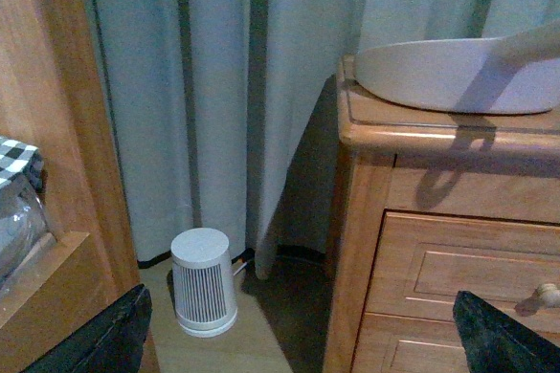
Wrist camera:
What's the distance from the claw tips to the small round wooden drawer knob in cm? Roughly is fine. 43 centimetres
